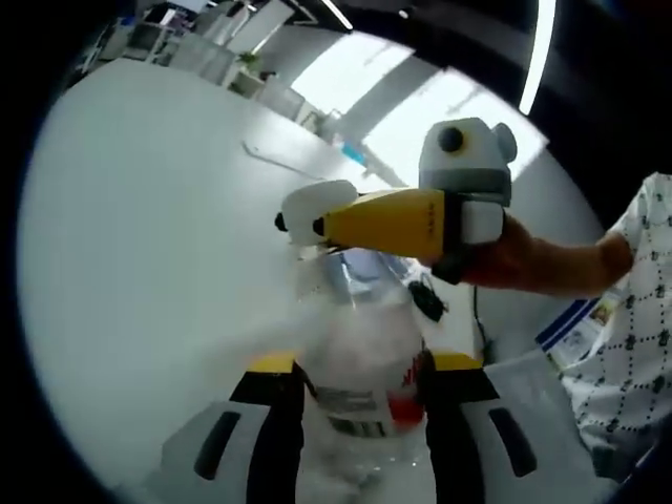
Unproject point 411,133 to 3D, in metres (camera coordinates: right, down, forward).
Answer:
(0.690, -1.595, 2.474)

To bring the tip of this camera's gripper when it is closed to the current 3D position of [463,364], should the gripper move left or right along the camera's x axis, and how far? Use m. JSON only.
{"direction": "right", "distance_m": 0.051}

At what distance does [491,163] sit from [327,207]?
0.125m

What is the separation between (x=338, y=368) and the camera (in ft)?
0.262

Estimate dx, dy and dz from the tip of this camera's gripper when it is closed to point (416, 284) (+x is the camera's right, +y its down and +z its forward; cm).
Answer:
(13.1, 0.5, 34.8)

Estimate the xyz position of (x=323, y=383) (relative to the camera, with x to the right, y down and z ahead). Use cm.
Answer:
(-1.4, 5.2, 8.1)

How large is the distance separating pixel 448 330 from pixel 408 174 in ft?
8.048

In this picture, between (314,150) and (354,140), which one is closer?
(314,150)

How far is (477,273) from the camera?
17.9 centimetres

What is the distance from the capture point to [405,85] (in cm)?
238.7

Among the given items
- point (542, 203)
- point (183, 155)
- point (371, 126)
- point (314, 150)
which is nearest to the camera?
point (183, 155)

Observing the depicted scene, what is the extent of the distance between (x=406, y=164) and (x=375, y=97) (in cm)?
120.8

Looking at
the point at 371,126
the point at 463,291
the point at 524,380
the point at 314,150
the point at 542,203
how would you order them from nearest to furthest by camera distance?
the point at 524,380, the point at 314,150, the point at 463,291, the point at 542,203, the point at 371,126

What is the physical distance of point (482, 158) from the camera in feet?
0.421

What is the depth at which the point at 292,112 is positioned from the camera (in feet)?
4.553

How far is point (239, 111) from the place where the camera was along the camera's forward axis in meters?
0.465

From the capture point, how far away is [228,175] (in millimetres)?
244

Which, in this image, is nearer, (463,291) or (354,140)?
(463,291)

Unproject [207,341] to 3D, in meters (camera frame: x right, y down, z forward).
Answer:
(-0.094, 0.052, 0.109)

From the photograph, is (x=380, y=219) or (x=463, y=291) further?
(x=463, y=291)

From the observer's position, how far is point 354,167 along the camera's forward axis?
44.32 inches

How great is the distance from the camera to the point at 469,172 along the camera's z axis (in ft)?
0.451

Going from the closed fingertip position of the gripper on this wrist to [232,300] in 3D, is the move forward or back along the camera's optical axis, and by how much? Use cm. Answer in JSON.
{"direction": "forward", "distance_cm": 2.1}

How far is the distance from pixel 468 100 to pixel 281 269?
3.181 m

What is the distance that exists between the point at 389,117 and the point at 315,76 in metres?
1.809

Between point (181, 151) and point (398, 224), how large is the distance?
0.295 m

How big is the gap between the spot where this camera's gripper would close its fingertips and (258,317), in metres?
0.078
